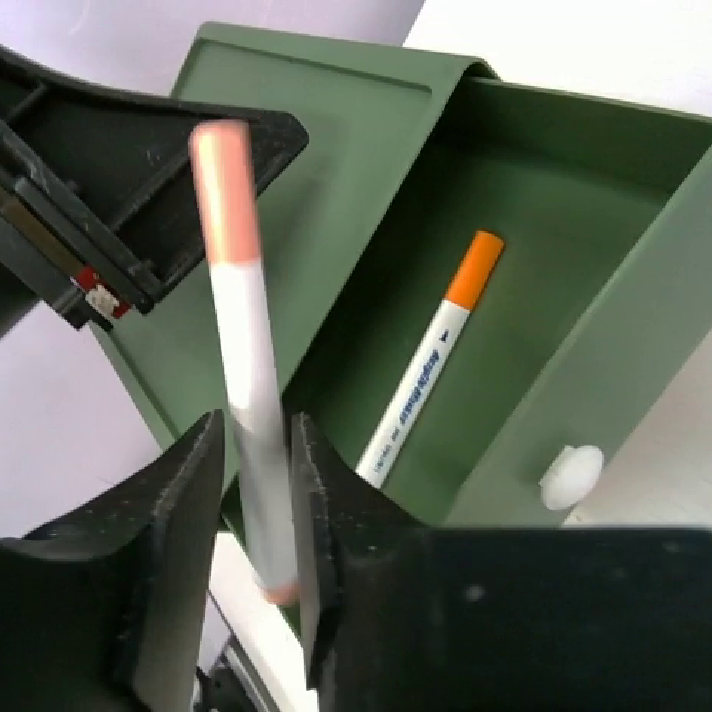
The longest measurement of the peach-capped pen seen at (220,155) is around 12 cm.
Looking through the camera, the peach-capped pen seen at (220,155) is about 13 cm away.
